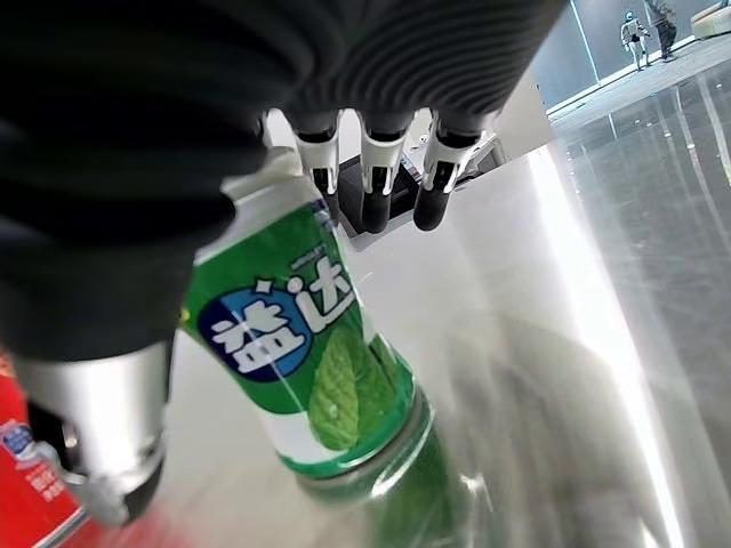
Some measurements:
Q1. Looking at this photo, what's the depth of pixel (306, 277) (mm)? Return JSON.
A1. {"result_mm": 98}

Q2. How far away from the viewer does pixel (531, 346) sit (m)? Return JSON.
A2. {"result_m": 0.144}

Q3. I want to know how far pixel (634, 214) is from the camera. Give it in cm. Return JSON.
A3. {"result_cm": 20.2}

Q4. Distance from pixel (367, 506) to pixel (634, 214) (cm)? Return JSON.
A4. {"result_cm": 20.9}

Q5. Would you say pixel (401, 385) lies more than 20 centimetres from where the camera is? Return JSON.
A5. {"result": false}

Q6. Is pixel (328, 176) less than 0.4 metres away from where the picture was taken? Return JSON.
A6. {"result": true}

